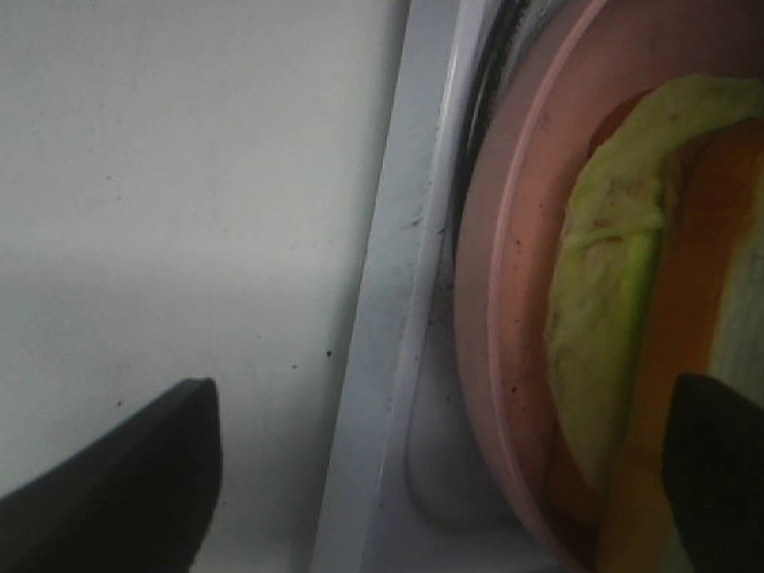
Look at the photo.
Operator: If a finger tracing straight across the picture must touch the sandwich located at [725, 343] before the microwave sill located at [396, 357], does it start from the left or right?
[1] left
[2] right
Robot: 2
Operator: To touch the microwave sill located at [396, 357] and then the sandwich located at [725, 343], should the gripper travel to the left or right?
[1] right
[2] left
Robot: 1
